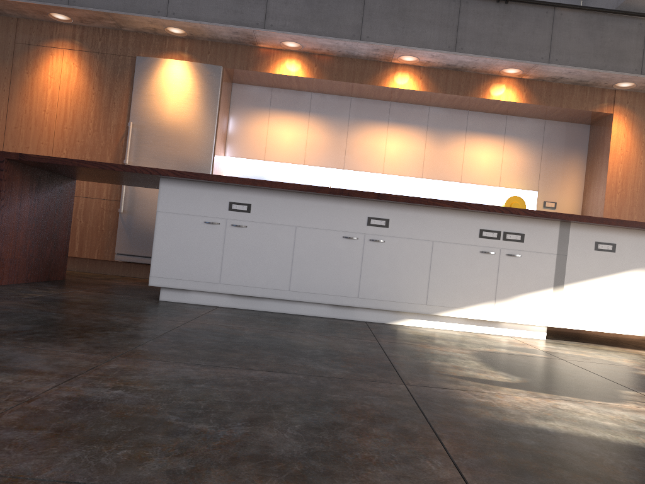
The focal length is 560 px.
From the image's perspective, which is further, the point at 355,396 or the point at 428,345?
the point at 428,345

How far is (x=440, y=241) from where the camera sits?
4197 mm

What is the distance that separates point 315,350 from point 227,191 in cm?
184

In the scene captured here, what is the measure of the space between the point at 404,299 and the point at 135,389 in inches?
107

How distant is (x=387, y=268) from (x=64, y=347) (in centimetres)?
247

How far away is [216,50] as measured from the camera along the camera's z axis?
624cm

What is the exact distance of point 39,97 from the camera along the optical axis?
20.2ft

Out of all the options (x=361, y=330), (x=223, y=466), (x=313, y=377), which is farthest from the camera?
(x=361, y=330)

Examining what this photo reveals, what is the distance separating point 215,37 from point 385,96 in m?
2.05

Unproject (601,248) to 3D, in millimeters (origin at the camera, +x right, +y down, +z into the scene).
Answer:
(1946, -43, 4247)

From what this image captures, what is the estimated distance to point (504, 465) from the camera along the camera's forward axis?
1.36 metres

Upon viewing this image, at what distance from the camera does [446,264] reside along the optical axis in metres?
4.20

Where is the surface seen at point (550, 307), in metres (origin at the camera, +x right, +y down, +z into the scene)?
(1.55, 0.40, 4.23)

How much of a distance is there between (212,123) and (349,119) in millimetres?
1666

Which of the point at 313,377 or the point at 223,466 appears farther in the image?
the point at 313,377

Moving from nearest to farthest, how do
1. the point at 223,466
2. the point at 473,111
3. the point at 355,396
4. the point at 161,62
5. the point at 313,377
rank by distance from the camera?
1. the point at 223,466
2. the point at 355,396
3. the point at 313,377
4. the point at 161,62
5. the point at 473,111

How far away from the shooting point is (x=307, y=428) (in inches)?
58.5

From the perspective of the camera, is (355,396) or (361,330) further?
(361,330)

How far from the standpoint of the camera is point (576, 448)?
5.12 feet

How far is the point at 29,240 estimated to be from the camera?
4.41 meters

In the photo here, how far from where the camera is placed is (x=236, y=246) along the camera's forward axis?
4139 mm

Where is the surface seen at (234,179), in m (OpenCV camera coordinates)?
(-0.81, -0.54, 4.02)

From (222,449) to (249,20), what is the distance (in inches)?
212
